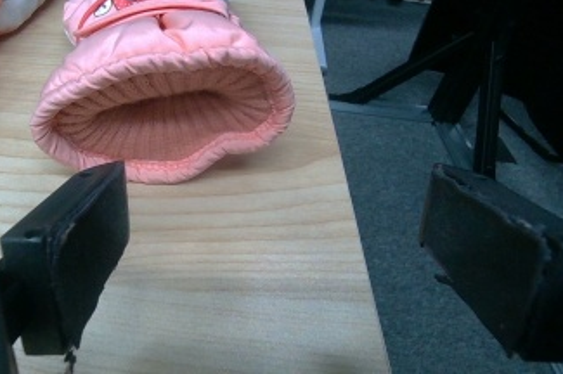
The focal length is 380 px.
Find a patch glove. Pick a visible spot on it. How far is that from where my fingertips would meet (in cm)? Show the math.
Where the fingertips would meet: at (266, 187), depth ≈ 11.2 cm
Patch glove: at (165, 80), depth ≈ 12.9 cm
Ahead = object depth - fingertip depth = 12.9 - 11.2 = 1.7 cm
Right of the fingertips ≈ -3.3 cm
Down from the fingertips ≈ -3.6 cm
Straight-line distance = sqrt(ahead^2 + right^2 + down^2) = sqrt(1.7^2 + (-3.3)^2 + (-3.6)^2) = 5.2 cm
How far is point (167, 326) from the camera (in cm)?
12.1
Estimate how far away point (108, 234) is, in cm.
8.3
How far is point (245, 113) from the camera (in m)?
0.151
